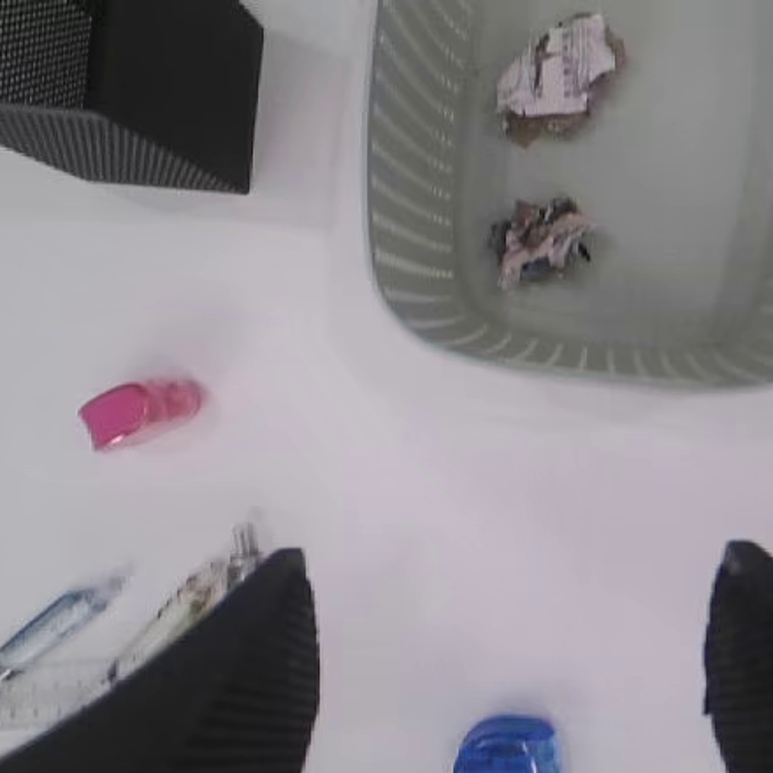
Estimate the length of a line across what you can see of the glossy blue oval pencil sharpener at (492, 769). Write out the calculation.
Actual size ≈ 4.0 cm
Endpoints: (454, 769), (559, 769)
Apparent size = 559 - 454 = 105 px
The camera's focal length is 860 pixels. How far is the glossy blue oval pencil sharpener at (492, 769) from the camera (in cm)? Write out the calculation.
Distance = focal length · actual size / apparent size = 860 · 4.0 / 105 = 32.8 cm
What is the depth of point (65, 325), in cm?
36.6
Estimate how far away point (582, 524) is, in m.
0.346
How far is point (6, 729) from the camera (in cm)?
36.0
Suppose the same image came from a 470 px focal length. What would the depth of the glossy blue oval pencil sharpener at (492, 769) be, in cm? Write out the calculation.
Distance = focal length · actual size / apparent size = 470 · 4.0 / 105 = 17.9 cm
